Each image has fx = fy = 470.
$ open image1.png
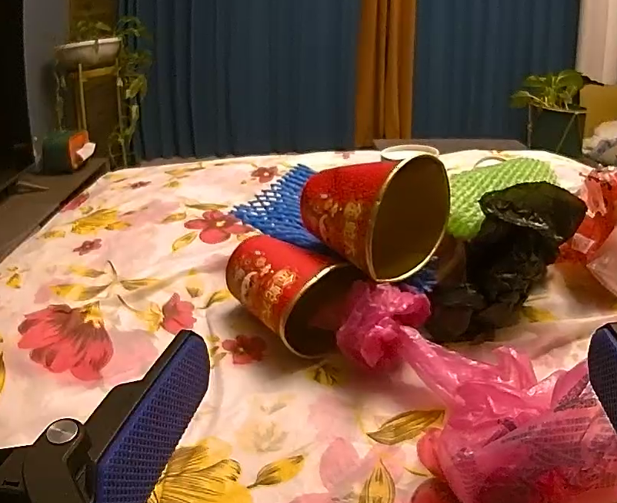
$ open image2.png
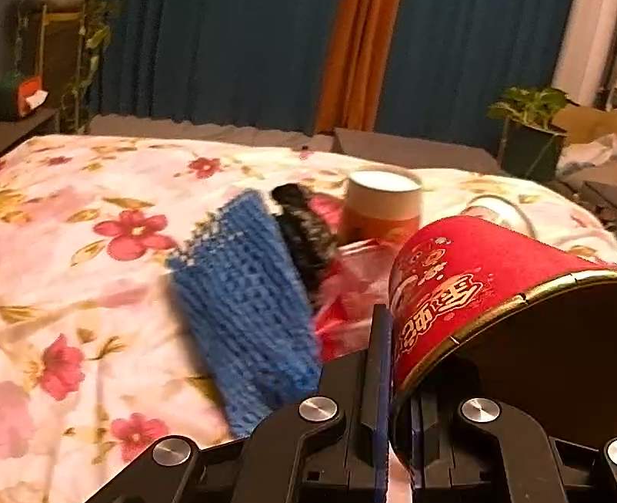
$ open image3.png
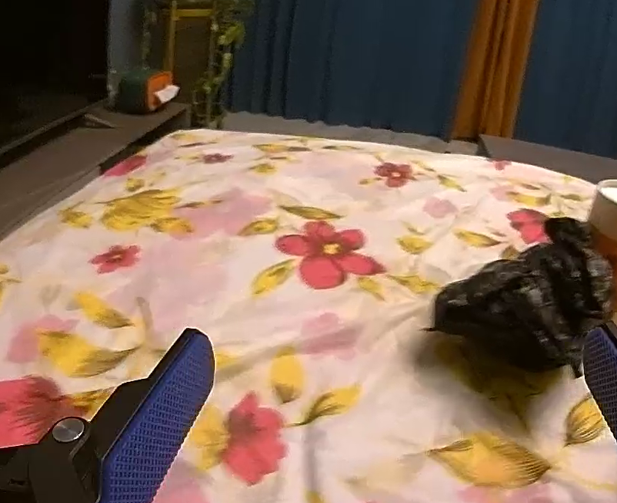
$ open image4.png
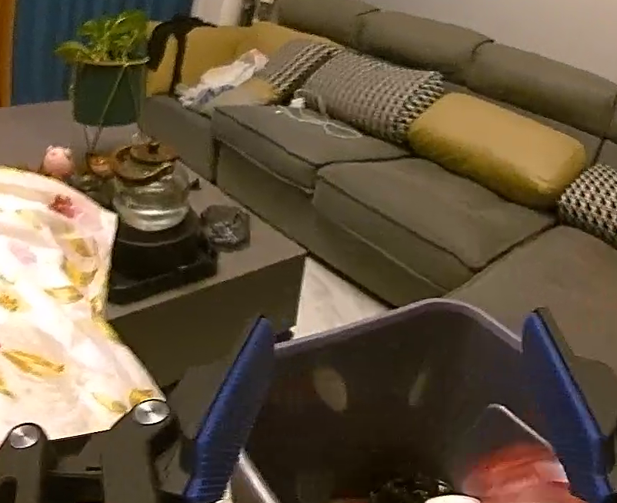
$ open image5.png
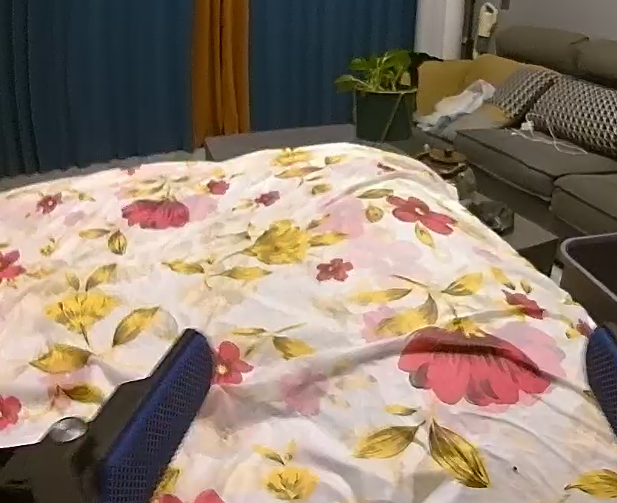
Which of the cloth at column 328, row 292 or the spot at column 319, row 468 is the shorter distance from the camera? spot at column 319, row 468
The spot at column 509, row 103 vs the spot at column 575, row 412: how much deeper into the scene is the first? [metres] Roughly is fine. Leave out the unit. 2.0
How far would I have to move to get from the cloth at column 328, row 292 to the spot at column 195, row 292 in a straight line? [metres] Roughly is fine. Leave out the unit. 0.1
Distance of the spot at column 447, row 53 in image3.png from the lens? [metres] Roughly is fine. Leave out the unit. 2.6
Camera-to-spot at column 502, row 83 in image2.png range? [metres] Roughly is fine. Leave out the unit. 2.9
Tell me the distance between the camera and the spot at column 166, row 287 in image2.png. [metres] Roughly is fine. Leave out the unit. 0.3
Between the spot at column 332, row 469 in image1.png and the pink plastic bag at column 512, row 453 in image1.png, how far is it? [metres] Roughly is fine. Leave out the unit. 0.1
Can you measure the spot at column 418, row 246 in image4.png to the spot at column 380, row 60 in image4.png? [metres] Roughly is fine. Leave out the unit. 1.2
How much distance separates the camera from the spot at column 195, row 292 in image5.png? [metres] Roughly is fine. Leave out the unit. 0.4
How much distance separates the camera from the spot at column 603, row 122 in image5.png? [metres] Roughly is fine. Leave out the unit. 1.7
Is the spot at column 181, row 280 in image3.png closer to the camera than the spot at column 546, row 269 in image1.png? Yes.
